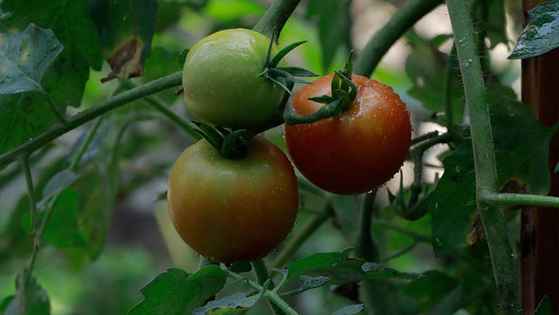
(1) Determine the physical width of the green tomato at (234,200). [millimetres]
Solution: 65
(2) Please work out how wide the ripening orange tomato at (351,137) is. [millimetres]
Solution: 62
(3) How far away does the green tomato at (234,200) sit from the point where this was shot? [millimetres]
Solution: 576
